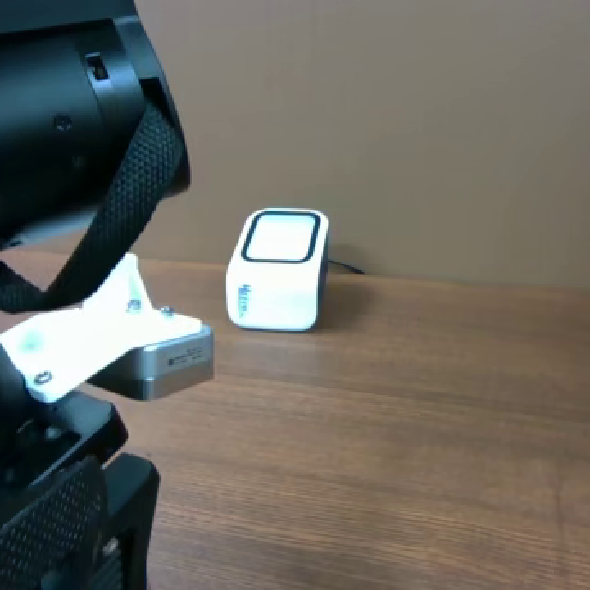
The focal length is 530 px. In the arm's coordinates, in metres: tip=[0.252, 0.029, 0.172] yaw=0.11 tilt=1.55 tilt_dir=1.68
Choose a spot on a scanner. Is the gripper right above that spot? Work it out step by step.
Scanner: pixel (279, 271)
Going straight down, the gripper lands: below the image
Error right in the image ~ -0.079 m
Error up in the image ~ 0.395 m
Image right, in the arm's axes = (cos(yaw), sin(yaw)) = (cos(0.11), sin(0.11)) = (0.994, 0.110)
Image up, in the arm's axes = (-sin(yaw), cos(yaw)) = (-0.110, 0.994)
Move = error right * image right + error up * image up = -0.079 * (0.994, 0.110) + 0.395 * (-0.110, 0.994) = (-0.122, 0.384) m
Target = tip + move = (0.252, 0.029) + (-0.122, 0.384) = (0.130, 0.413) m
Length of the move = sqrt((-0.122)**2 + 0.384**2) = 0.403 m
Lined up (within 0.02 m)? 0.403 >= 0.02, so no
